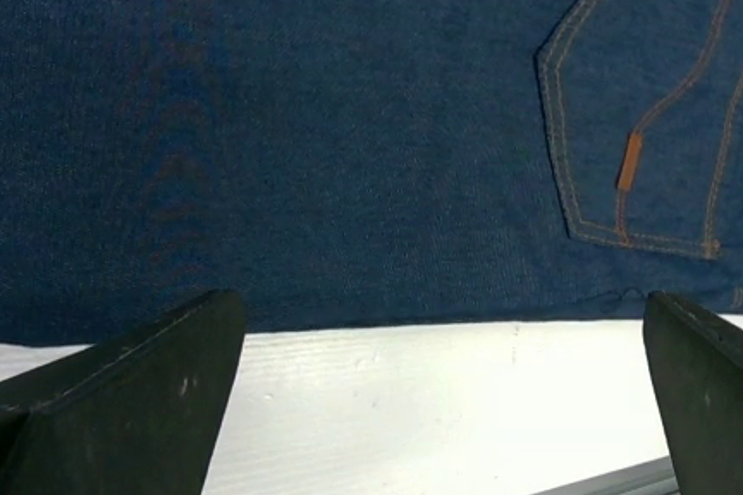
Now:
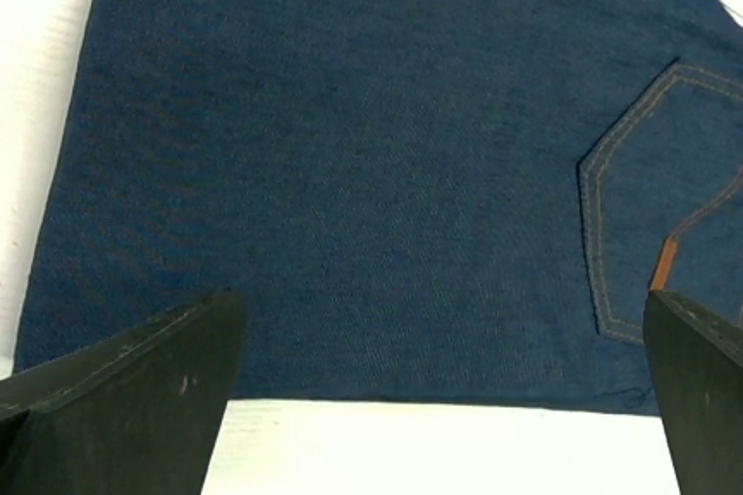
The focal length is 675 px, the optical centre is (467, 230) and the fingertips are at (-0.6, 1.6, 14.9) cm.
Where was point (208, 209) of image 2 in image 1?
[121, 118]
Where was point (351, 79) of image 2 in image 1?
out of view
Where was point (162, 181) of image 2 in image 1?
[59, 85]
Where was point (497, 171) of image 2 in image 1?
[450, 65]
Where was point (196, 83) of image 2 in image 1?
out of view
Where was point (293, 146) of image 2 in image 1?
[216, 43]
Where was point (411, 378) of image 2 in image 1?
[378, 300]
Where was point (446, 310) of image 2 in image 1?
[408, 223]
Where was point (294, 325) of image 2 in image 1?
[241, 250]
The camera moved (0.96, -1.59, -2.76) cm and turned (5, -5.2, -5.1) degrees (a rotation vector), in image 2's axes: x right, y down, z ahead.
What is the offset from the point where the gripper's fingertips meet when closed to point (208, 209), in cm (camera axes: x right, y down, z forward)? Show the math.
In image 1: (121, 118)
Lens distortion: small
Without the rotation = (121, 118) rotated by (-5, 5.2, 5.1) degrees = (207, 155)
Shift in y = 155 - 209 = -54 px
Pixels from centre = 155 - 230 = -75 px
Depth = (focal length * move down - pixels from centre * move ahead) / shift = (675 * (-1.59) - (-75) * (-2.76)) / (-54) = (-1073.25 - 207) / (-54) = -1280.25 / (-54) = 23.7 cm
Right of the camera = (x - centre x) * depth / focal length = (208 - 467) * 23.7 / 675 = -9.1 cm
Down from the camera = (y - centre y) * depth / focal length = (209 - 230) * 23.7 / 675 = -0.7 cm
From the fingertips = (right, down, depth) - fingertips = (-9.1, -0.7, 23.7) - (-0.6, 1.6, 14.9) = (-8.5, -2.3, 8.8) cm
Between the fingers? no
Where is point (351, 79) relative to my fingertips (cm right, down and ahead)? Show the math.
In image 1: out of view, so can't triangulate
Depth by eye ~ 26.6 cm
Right of the camera = (x - centre x) * depth / focal length = (351 - 467) * 26.6 / 675 = -4.6 cm
Down from the camera = (y - centre y) * depth / focal length = (79 - 230) * 26.6 / 675 = -6.0 cm
From the fingertips = (right, down, depth) - fingertips = (-4.6, -6.0, 26.6) - (-0.6, 1.6, 14.9) = (-4.0, -7.6, 11.7) cm
Between the fingers? no
